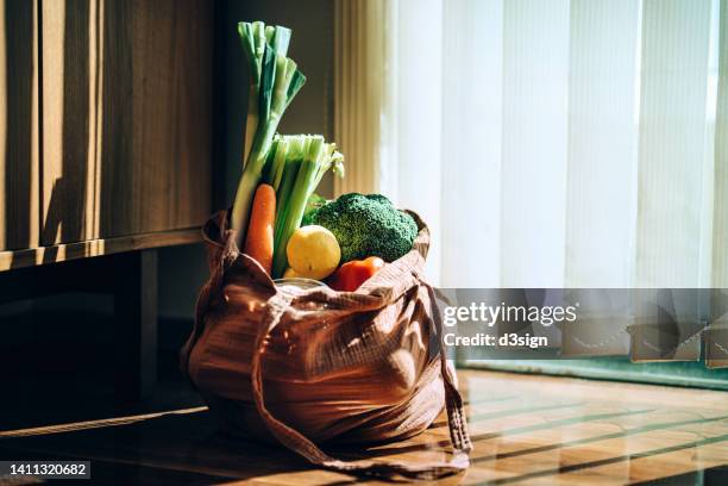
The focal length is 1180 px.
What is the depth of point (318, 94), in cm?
191.0
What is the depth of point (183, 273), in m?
2.00
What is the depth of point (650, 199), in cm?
172.1
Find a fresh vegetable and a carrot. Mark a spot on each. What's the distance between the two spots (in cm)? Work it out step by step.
Fresh vegetable: at (262, 107), depth ≈ 161.5 cm
Carrot: at (262, 226), depth ≈ 158.0 cm
Gap across the image ≈ 16.4 cm
Depth gap = 161.5 − 158.0 = 3.5 cm
Distance = √(gap across the image² + depth gap²) = √(16.4² + 3.5²) = 16.8 cm
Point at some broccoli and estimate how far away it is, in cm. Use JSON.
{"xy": [368, 226], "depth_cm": 158.7}
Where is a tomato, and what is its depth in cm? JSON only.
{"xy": [355, 273], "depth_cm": 155.2}
